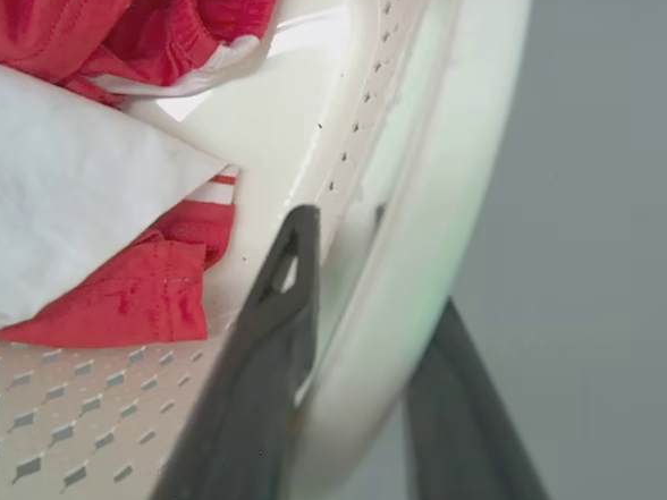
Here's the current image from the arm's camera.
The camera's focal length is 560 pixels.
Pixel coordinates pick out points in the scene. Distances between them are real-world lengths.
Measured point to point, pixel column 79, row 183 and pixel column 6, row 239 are 3.5 centimetres apart.
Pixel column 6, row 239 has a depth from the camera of 22.2 centimetres.
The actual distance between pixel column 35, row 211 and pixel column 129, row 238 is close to 3.8 centimetres.
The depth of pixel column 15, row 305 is 22.5 centimetres.
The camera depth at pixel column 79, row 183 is 23.3 centimetres.
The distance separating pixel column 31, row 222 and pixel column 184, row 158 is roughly 6.7 centimetres.
